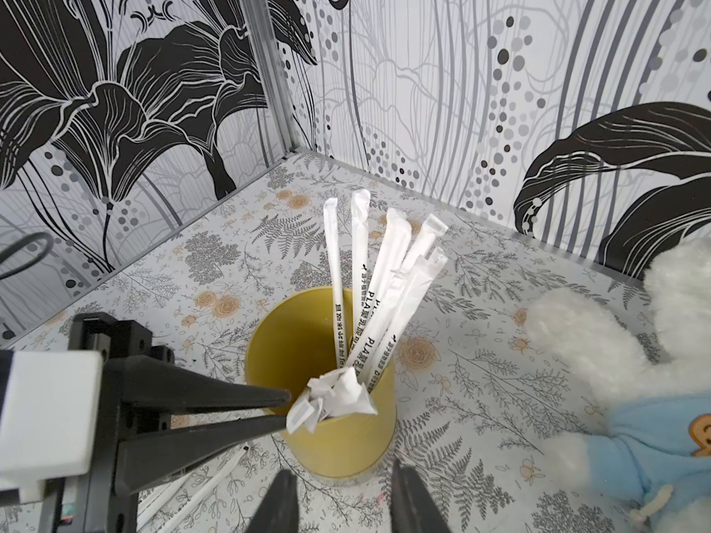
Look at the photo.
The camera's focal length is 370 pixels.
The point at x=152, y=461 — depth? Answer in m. around 0.156 meters
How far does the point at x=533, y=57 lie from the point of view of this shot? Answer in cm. around 44.8 centimeters
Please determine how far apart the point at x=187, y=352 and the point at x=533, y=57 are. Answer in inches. around 21.7 inches
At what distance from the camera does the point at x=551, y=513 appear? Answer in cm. around 32.0 centimeters
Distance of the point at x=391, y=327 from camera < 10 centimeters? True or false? false
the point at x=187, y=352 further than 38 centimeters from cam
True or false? true
